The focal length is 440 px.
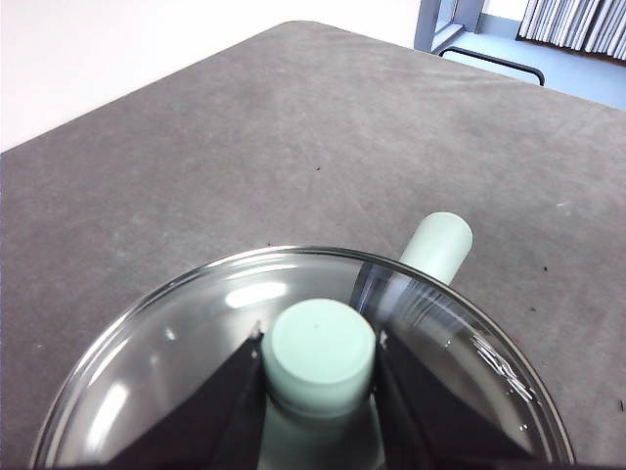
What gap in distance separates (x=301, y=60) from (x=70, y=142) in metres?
0.35

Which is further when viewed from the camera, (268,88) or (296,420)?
(268,88)

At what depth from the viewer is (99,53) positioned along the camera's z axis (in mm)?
529

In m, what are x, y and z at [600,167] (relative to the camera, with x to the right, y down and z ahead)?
(0.324, -0.078, 0.517)

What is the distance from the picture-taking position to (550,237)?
42.8 cm

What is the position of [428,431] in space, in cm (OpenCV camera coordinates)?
(1.8, 3.3, 7.5)

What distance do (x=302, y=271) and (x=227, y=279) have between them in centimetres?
3.1

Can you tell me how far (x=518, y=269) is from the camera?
0.40 meters

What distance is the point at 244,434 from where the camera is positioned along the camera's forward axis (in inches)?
3.76

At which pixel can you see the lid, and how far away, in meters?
(197,343), 0.167 meters

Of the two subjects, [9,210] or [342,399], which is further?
[9,210]

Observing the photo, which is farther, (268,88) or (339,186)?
(268,88)

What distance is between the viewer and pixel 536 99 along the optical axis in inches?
24.77

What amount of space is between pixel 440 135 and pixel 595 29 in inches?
111.82

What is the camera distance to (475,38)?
9.687 ft

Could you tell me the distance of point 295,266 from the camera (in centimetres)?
18.9

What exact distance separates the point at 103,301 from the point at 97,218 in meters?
0.10

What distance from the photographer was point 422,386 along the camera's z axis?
3.44 inches
